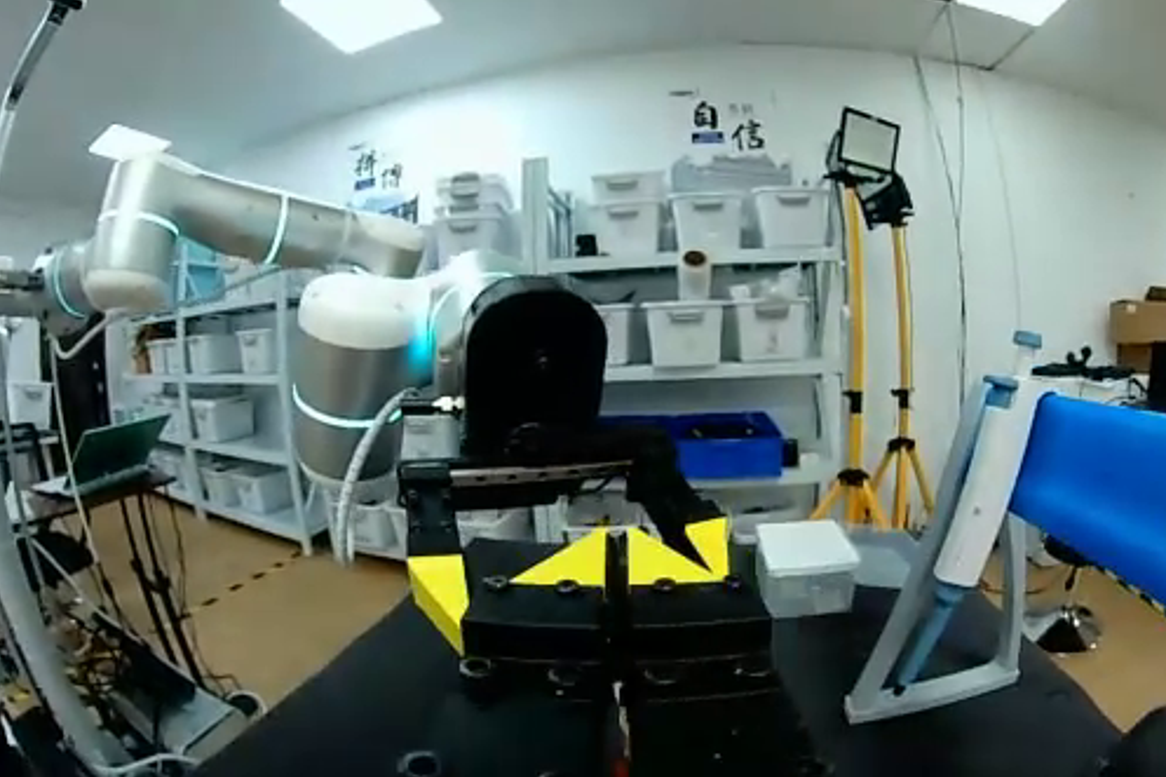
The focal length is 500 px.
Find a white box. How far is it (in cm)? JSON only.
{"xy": [686, 332], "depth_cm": 172.3}
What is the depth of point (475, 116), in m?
2.46
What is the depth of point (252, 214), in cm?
48.2
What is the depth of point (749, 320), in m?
1.75
